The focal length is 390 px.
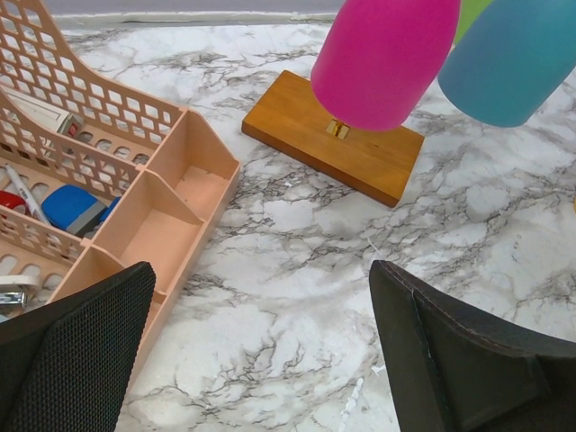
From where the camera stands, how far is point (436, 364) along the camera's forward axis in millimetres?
90

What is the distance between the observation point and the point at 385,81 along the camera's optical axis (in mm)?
259

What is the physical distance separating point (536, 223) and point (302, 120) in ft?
1.085

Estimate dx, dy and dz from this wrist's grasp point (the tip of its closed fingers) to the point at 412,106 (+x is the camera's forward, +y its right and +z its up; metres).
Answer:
(0.140, 0.102, 0.101)

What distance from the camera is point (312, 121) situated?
495mm

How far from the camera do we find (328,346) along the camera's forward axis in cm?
37.3

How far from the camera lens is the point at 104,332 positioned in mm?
104

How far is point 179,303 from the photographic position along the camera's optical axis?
368mm

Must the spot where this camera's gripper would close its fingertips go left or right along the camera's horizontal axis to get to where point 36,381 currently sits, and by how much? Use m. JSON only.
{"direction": "left", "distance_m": 0.039}

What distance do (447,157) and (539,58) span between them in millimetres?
273

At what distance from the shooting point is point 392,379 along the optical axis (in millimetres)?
123

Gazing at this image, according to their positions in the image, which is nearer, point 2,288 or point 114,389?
point 114,389

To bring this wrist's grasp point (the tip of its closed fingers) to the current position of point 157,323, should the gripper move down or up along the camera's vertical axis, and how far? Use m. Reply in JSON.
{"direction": "down", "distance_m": 0.071}

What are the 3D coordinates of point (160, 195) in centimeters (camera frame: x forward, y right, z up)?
(35.8, -11.8, 1.9)

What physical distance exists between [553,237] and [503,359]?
0.532 metres

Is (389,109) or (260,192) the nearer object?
(389,109)

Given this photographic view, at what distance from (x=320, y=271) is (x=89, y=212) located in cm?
23.8

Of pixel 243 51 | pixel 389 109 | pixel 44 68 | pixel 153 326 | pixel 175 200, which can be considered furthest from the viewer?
pixel 243 51

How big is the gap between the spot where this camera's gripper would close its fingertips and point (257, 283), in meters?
0.250

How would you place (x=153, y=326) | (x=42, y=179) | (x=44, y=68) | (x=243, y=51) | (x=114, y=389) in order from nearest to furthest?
1. (x=114, y=389)
2. (x=153, y=326)
3. (x=42, y=179)
4. (x=44, y=68)
5. (x=243, y=51)

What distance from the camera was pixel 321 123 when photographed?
1.629 feet

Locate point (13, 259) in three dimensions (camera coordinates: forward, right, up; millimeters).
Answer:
(356, -259, -41)

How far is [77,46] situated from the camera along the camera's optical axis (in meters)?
0.517

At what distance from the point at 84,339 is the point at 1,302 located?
292mm

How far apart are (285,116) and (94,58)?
10.59 inches

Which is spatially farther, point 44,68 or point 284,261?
point 44,68

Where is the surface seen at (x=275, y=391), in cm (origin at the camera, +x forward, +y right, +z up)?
(34.4, -1.1, -15.6)
